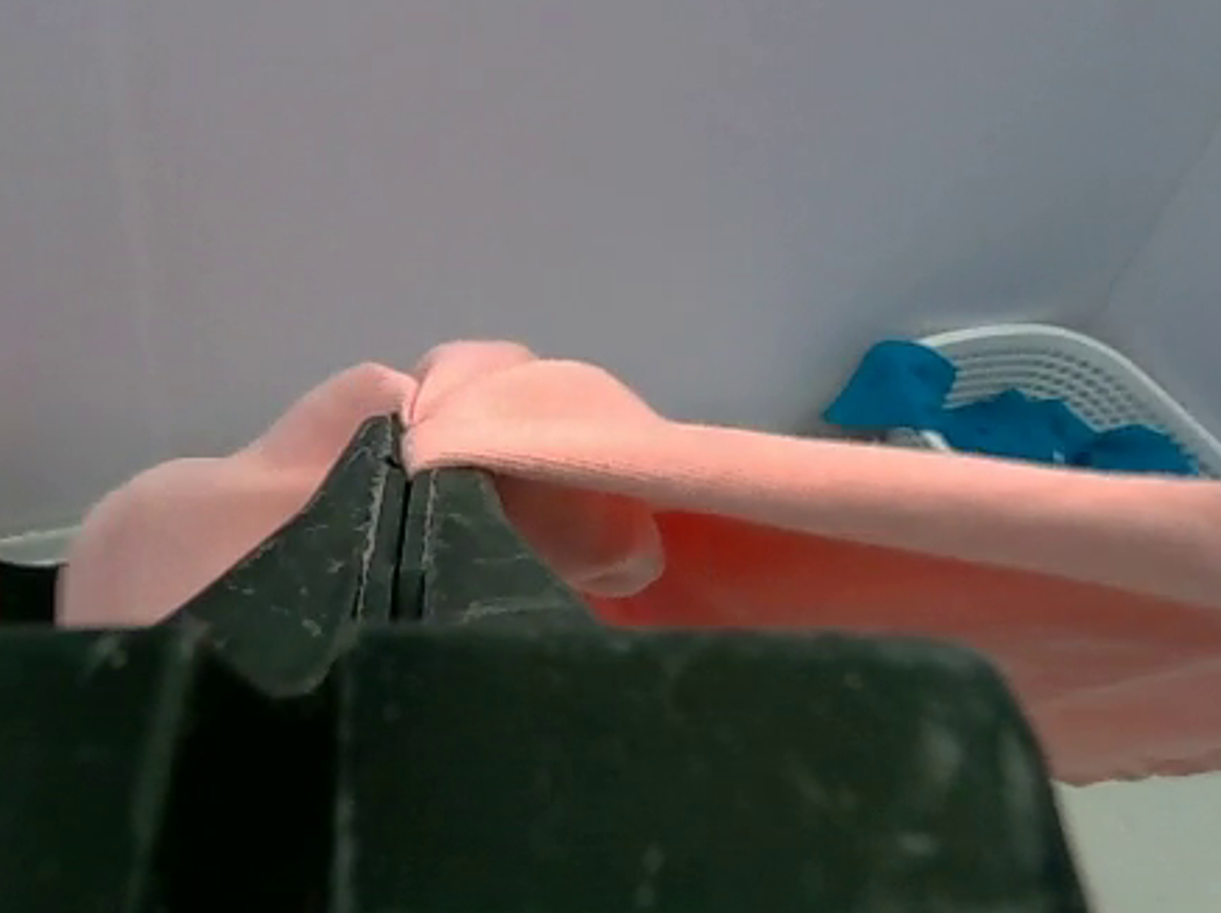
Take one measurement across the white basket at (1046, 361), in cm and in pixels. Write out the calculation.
Real size ≈ 21.7 cm
Edges: (922, 342), (1191, 417)
Apparent size = √((1191 − 922)² + (417 − 342)²) = 279 px
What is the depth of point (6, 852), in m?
0.031
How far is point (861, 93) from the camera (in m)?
0.757
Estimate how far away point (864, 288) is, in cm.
88.8
